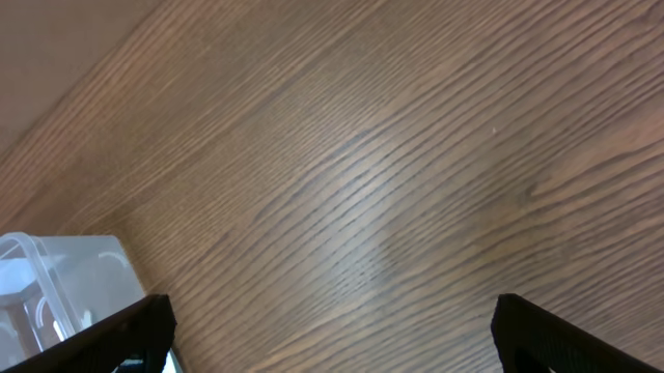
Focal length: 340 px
Question: What's the length of the vector from point (136, 274) to point (203, 31), in inches? Leave out the unit.
Answer: 10.6

Question: So how far is point (379, 105) from point (92, 349), in inches? Leave out the unit.
Answer: 10.7

Question: Estimate how far from the lens point (136, 274) is. (in inches) Leave out the unit.
Answer: 14.2

Question: Depth estimate for point (476, 92), please. (in inches) Leave out the unit.
Answer: 11.0

Question: Check if point (379, 105) is closer to camera than point (92, 349). Yes or no?
Answer: No.

